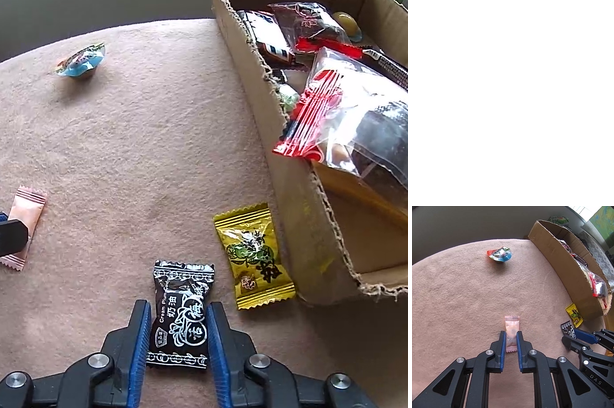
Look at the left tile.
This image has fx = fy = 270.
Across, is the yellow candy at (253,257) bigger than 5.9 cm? No
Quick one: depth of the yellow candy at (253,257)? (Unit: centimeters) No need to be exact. It's about 12 cm away.
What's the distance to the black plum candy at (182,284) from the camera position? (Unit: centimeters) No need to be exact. Maybe 12 cm.
